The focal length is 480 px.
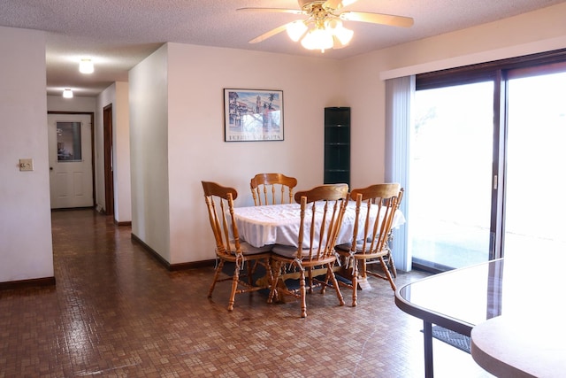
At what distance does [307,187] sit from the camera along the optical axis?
18.6 ft

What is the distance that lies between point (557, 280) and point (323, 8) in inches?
78.1

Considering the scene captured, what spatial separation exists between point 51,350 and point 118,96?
5.23m

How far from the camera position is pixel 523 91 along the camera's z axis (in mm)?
3900

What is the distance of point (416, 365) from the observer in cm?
274

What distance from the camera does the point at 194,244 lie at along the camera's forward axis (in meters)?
5.04

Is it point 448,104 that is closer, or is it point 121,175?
point 448,104

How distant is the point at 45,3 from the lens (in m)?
3.43

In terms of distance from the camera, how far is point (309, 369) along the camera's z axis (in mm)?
2701

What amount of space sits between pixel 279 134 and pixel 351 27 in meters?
1.59

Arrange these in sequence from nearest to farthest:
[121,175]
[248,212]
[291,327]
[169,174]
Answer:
[291,327]
[248,212]
[169,174]
[121,175]

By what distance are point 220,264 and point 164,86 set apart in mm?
2075

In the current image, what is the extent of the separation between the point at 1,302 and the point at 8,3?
2319 mm

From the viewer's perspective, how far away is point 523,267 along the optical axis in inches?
79.0

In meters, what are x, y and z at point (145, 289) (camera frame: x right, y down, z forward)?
(-1.22, 0.89, 4.25)

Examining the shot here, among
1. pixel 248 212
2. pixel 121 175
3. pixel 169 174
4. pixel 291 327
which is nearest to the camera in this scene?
pixel 291 327

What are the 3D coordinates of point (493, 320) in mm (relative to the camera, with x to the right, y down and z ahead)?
(530, 332, 1208)

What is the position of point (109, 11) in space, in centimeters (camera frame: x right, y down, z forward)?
(-132, -135, 362)

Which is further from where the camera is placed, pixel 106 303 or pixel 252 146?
pixel 252 146

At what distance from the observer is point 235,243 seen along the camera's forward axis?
11.9 feet

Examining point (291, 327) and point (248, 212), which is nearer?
point (291, 327)

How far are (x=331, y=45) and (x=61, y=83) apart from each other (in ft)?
20.0

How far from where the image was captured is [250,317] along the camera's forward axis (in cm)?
354
